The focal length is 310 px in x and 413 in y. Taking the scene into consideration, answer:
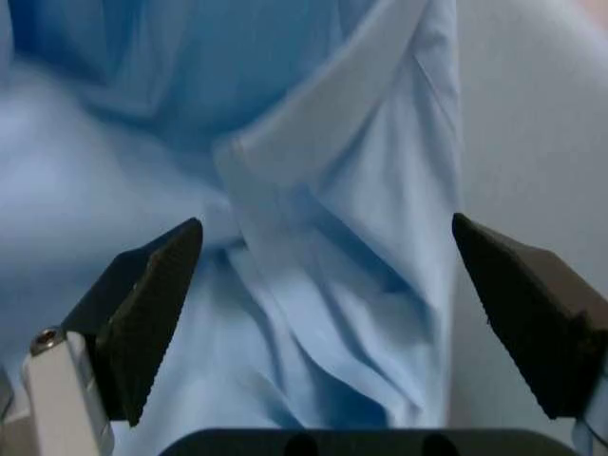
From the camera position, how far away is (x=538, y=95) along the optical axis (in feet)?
1.181

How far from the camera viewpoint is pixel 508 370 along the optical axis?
43.0 centimetres

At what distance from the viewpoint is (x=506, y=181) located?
39.1cm

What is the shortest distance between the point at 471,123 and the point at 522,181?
0.268 feet

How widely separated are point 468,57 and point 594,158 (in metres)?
0.163

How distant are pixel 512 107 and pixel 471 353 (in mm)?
261

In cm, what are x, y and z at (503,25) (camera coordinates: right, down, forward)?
(23.9, -18.3, 36.2)

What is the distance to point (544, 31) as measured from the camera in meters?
0.348

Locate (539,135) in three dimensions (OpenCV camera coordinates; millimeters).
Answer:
(286, -86, 366)

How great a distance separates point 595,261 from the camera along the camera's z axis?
363 millimetres

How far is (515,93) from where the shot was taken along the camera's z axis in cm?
37.0

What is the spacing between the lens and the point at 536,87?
14.15 inches

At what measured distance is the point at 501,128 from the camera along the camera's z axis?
38.3cm

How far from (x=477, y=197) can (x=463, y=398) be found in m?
0.235

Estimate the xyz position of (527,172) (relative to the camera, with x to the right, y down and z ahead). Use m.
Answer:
(0.281, -0.054, 0.379)

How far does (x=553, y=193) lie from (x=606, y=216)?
5.3cm

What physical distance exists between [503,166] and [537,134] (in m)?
0.044

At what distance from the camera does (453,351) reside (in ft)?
1.521
